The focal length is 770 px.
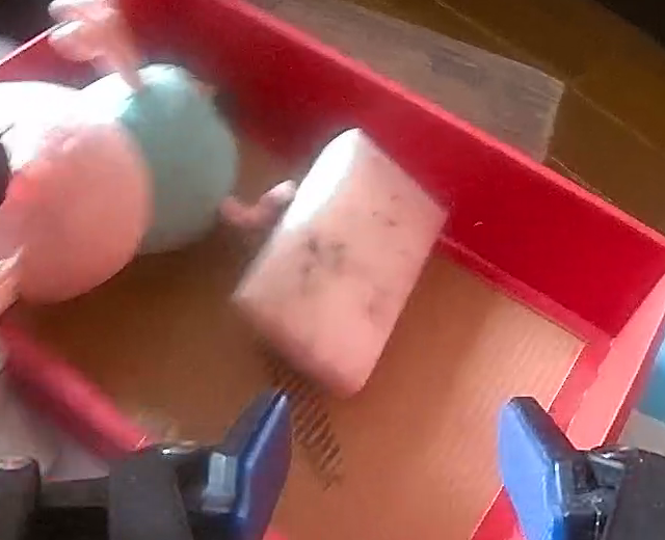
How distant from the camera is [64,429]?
25.4cm

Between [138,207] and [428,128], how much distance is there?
12.6 centimetres

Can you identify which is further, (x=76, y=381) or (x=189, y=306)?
(x=189, y=306)

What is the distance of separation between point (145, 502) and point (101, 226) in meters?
0.171

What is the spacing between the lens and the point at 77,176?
233 mm

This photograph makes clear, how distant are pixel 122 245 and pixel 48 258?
0.028 metres

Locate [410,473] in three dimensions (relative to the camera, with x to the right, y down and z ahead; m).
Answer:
(0.029, 0.078, 0.289)

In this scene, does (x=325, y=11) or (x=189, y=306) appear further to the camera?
(x=325, y=11)

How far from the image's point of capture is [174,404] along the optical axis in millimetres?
290

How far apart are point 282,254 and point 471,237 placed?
94 mm

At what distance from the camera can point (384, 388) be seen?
1.013 ft

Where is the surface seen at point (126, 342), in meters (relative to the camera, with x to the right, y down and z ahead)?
(-0.082, 0.029, 0.301)

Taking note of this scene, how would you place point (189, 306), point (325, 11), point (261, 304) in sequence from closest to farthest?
point (261, 304), point (189, 306), point (325, 11)

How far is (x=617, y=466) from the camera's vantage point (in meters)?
0.092

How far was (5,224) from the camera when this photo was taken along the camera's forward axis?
0.744 ft

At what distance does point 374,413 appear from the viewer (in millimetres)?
302

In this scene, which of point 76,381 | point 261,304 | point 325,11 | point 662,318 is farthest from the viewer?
point 325,11

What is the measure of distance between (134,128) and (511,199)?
153mm

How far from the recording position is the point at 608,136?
2.680 feet

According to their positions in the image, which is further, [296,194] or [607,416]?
[296,194]

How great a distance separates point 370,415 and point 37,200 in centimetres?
15.0

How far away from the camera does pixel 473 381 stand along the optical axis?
12.36 inches

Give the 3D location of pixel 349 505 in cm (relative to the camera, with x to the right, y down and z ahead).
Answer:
(0.6, 8.7, 27.9)
